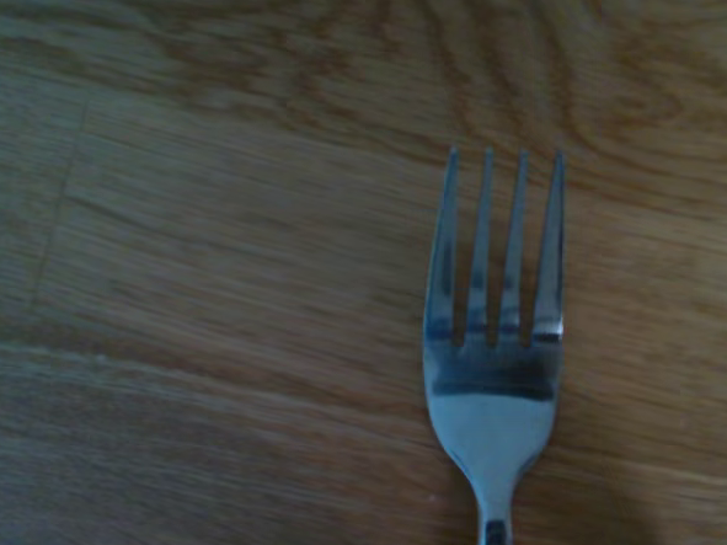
Can you estimate how far the spot at pixel [27, 192] is from the spot at pixel [683, 73]?
(A) 14.5 centimeters (B) 7.4 centimeters
Answer:
A
Compute the depth of the spot at pixel [27, 192] in camera coordinates.
(A) 26.5 centimeters (B) 16.4 centimeters
Answer:
B
How far into the scene is the spot at pixel [556, 378], counting from the camera?
(A) 15.0 centimeters (B) 8.8 centimeters
Answer:
A
Checking: how far is the spot at pixel [683, 73] from my camera right now?
(A) 64.8 centimeters (B) 16.1 centimeters (C) 40.7 centimeters (D) 25.6 centimeters
Answer:
B
Is the spot at pixel [53, 170] more than 40 centimeters from where the picture was taken?
(A) Yes (B) No
Answer:
B
